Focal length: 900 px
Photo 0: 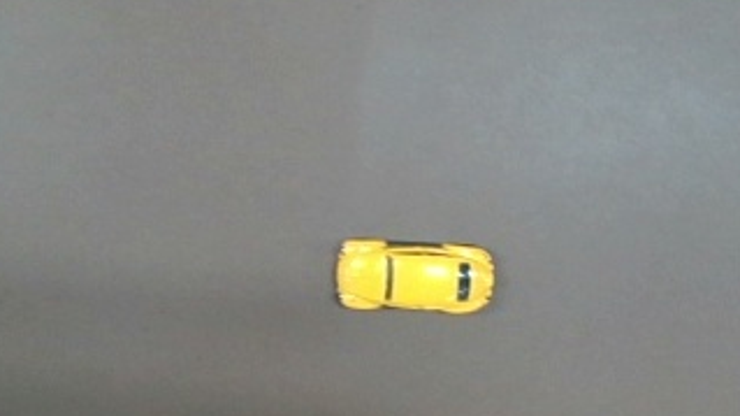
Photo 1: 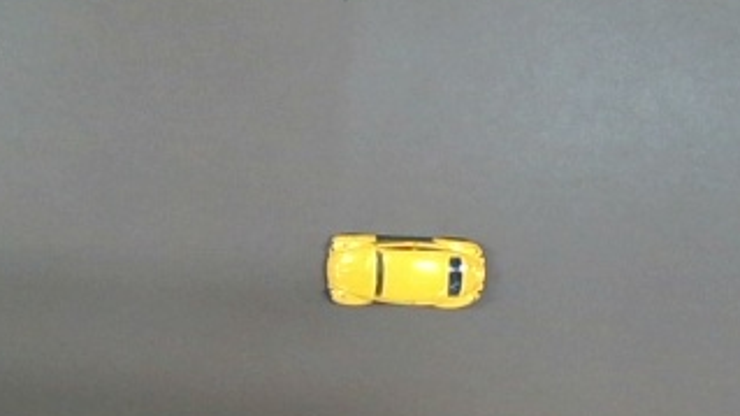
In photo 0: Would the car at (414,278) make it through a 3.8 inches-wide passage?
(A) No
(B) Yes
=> B
